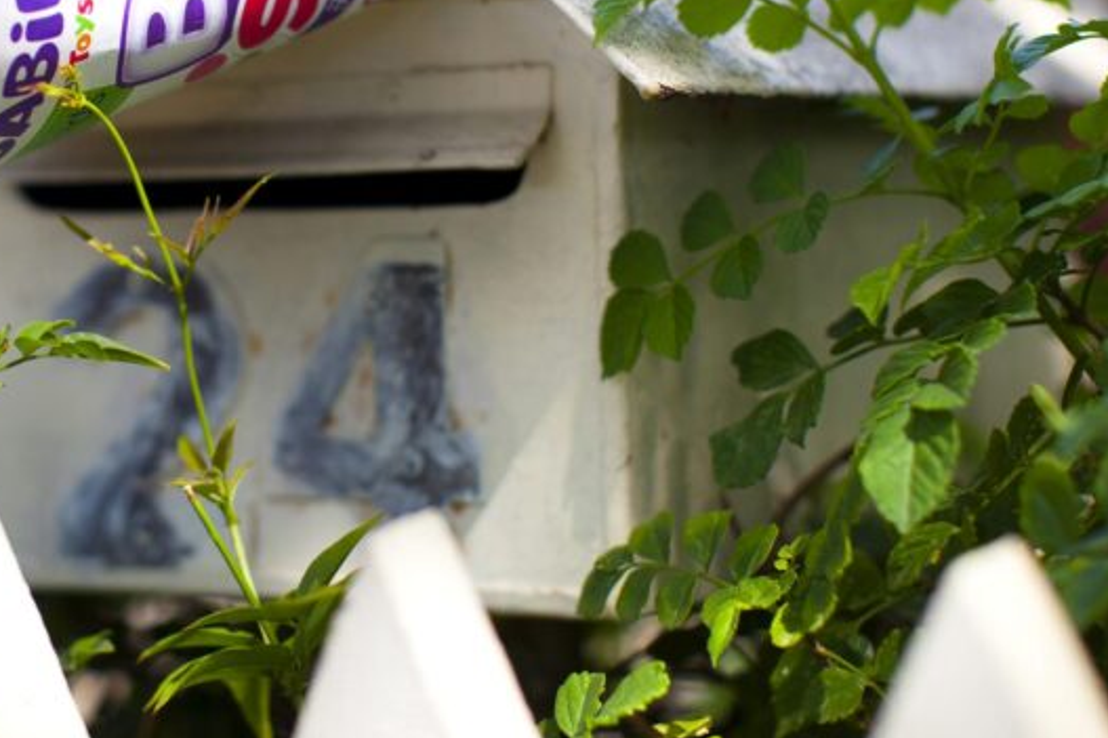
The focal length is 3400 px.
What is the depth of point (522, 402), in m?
0.969
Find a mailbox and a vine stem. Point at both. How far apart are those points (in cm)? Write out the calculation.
Mailbox: pixel (417, 118), depth: about 99.2 cm
Vine stem: pixel (194, 371), depth: about 92.6 cm
Offset in the image plane: about 9.4 cm
Depth offset = 99.2 - 92.6 = 6.6 cm
Total distance = sqrt(offset in the image plane^2 + depth offset^2) = sqrt(9.4^2 + 6.6^2) = 11.5 cm
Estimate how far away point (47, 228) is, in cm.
105.6
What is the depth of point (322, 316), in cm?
99.7
